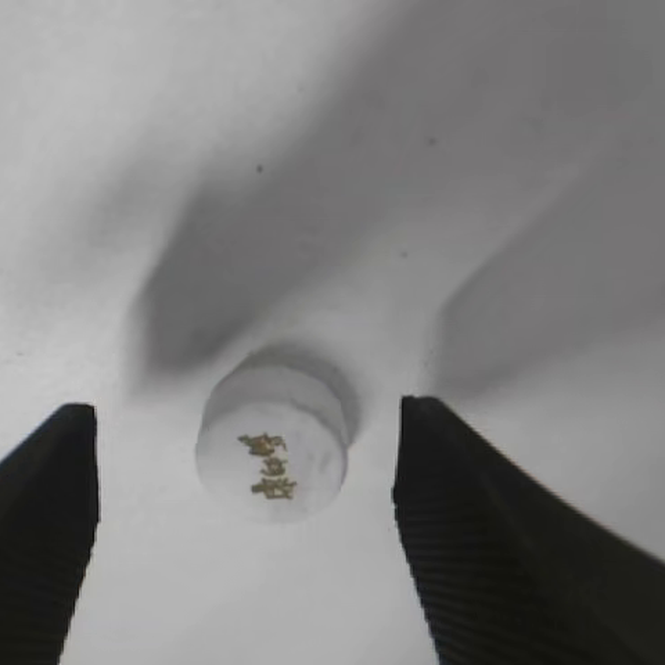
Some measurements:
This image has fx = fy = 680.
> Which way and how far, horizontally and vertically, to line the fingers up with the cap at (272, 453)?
0.4 cm to the right / 0.1 cm down
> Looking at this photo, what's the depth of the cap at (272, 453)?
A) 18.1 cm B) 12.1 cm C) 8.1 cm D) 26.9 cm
B
